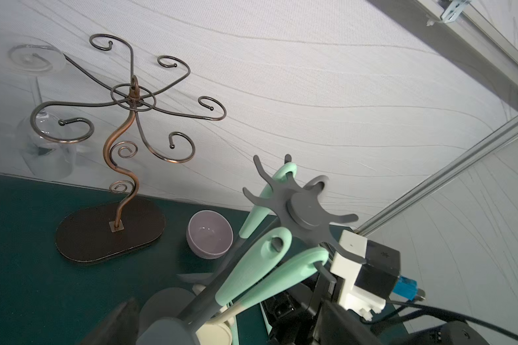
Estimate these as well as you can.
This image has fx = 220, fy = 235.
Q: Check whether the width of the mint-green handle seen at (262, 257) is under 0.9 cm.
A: nope
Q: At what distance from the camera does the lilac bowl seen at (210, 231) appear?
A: about 56.8 cm
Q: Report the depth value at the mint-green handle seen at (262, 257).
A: about 17.7 cm
